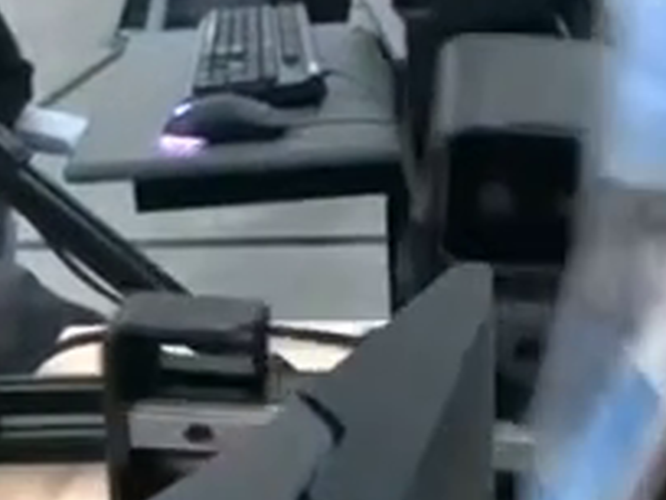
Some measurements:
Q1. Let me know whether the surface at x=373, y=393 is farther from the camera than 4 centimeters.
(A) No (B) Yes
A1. (B) Yes

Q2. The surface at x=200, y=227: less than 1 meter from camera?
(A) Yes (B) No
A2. (B) No

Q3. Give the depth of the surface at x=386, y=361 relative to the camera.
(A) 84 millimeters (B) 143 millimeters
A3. (A) 84 millimeters

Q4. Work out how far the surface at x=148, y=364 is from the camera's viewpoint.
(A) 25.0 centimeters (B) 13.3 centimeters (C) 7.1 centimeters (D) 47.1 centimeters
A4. (A) 25.0 centimeters

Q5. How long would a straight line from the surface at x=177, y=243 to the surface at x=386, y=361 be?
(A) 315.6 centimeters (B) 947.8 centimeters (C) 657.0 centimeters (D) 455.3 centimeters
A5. (A) 315.6 centimeters

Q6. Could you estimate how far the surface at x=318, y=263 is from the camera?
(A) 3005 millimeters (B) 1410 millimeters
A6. (A) 3005 millimeters

